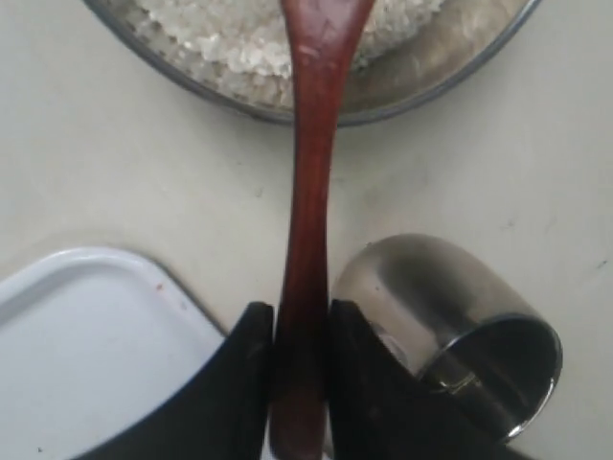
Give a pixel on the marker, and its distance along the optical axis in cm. marker not found
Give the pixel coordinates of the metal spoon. can't see any metal spoon
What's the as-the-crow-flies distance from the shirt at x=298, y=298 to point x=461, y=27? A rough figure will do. not found
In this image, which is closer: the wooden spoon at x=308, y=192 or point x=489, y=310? the wooden spoon at x=308, y=192
